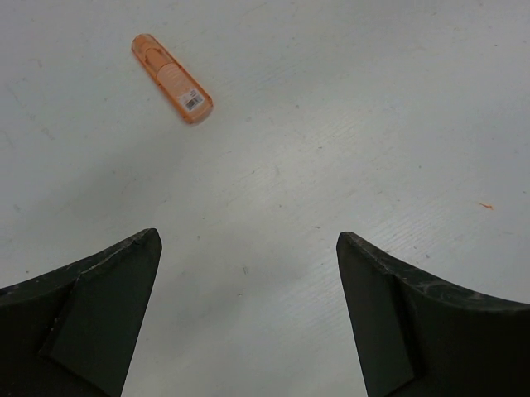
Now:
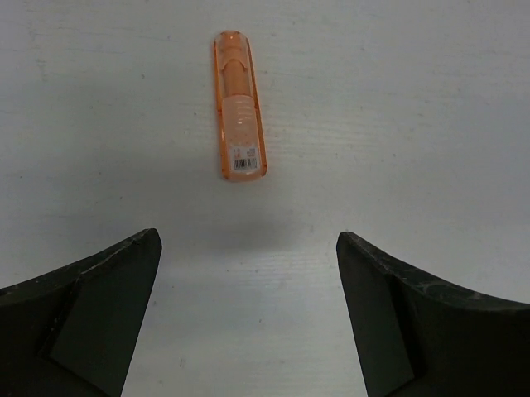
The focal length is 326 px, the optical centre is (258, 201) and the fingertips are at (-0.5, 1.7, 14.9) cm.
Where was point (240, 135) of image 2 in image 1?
[179, 87]
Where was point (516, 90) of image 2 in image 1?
out of view
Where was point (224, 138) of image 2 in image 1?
[172, 96]
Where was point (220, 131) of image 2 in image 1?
[168, 96]
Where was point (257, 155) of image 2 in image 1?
[198, 92]
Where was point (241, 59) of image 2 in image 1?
[152, 46]
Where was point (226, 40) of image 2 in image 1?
[137, 43]
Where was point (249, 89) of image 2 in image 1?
[168, 59]
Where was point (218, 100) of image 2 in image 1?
[155, 79]
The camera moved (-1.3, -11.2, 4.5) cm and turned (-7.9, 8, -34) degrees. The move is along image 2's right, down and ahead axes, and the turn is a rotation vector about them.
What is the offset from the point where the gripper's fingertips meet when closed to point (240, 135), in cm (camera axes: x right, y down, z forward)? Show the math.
In image 1: (179, 87)
Lens distortion: small
Without the rotation = (179, 87) rotated by (7.9, -8, 34) degrees = (225, -10)
Disparity in y = -10 − 135 = -145 px
Pixels from centre = -10 − 201 = -211 px
Depth = (focal length × move down − pixels from centre × move ahead) / disparity = (326 × (-11.2) − (-211) × 4.5) / (-145) = (-3651.2 − (-949.5)) / (-145) = -2701.7 / (-145) = 18.6 cm
Right of the camera = (x − centre x) × depth / focal length = (240 − 258) × 18.6 / 326 = -1.0 cm
Down from the camera = (y − centre y) × depth / focal length = (135 − 201) × 18.6 / 326 = -3.8 cm
Offset = (right, down, depth) − fingertips = (-1.0, -3.8, 18.6) − (-0.5, 1.7, 14.9) = (-0.5, -5.5, 3.7) cm
If I closed now, would that point be between the fingertips? no
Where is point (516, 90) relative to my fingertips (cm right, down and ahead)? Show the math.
In image 1: out of view, so can't triangulate
Depth ≈ 22.0 cm
Right of the camera ≈ 17.6 cm
Down from the camera ≈ -7.6 cm
Offset = (right, down, depth) − fingertips = (17.6, -7.6, 22.0) − (-0.5, 1.7, 14.9) = (18.1, -9.3, 7.1) cm
If I closed now, would that point be between the fingertips? no
